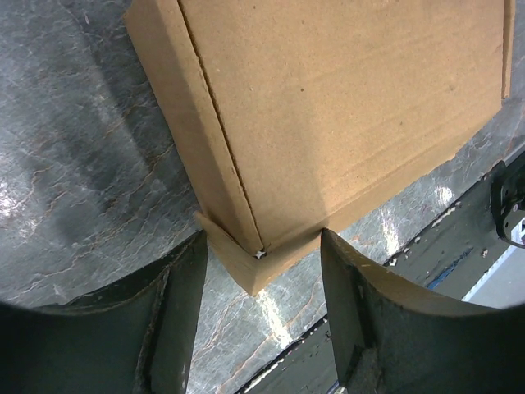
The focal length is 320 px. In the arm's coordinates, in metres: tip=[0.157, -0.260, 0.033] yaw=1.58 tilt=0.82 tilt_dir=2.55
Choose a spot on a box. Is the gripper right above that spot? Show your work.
Box: pixel (307, 108)
Where the gripper would land: (262, 239)
Error right in the image ≈ 0.001 m
Error up in the image ≈ 0.057 m
Image right, in the arm's axes = (cos(yaw), sin(yaw)) = (cos(1.58), sin(1.58)) = (-0.009, 1.000)
Image up, in the arm's axes = (-sin(yaw), cos(yaw)) = (-1.000, -0.009)
Move = error right * image right + error up * image up = 0.001 * (-0.009, 1.000) + 0.057 * (-1.000, -0.009) = (-0.057, 0.000) m
Target = tip + move = (0.157, -0.260) + (-0.057, 0.000) = (0.100, -0.260) m
Distance to move = sqrt((-0.057)^2 + 0.000^2) = 0.057 m
Lined up (within 0.02 m)? 0.057 >= 0.02, so no
